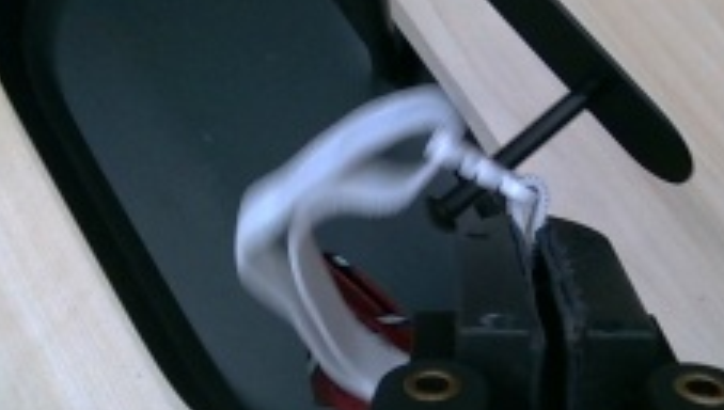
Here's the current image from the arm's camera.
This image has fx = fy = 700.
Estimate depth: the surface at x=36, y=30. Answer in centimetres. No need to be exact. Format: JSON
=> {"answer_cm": 35}
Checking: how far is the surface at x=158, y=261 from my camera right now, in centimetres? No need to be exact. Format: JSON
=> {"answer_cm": 32}
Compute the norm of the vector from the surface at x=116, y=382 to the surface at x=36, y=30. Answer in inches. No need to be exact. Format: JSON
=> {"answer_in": 7}
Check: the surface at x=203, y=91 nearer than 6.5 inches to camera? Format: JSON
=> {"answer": false}
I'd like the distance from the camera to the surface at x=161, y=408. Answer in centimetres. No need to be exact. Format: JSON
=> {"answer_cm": 30}
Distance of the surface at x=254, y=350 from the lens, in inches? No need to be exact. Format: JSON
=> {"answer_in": 12}
